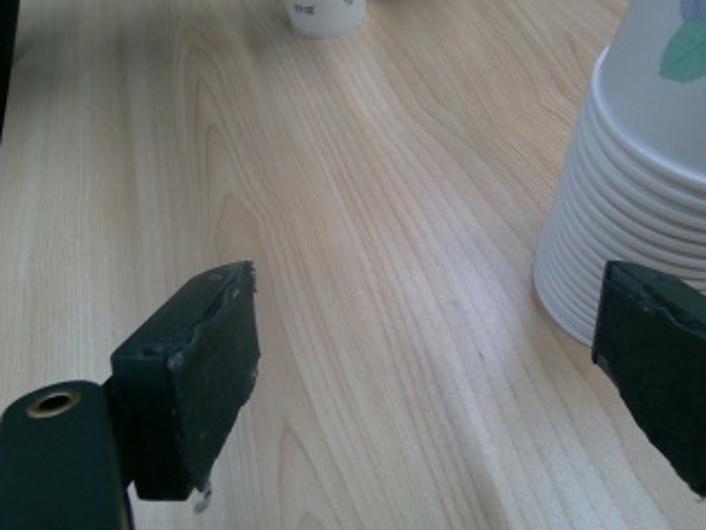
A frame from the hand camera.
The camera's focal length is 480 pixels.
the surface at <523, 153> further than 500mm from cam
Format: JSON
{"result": false}

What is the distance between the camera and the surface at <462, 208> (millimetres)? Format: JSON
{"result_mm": 228}

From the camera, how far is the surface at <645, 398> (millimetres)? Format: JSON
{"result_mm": 77}

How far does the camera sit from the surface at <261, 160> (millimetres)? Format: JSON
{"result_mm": 267}

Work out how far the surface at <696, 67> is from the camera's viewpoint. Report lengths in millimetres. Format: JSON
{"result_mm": 91}

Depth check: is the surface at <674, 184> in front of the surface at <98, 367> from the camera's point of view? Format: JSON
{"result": true}

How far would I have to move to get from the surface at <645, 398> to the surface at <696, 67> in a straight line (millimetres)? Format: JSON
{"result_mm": 67}

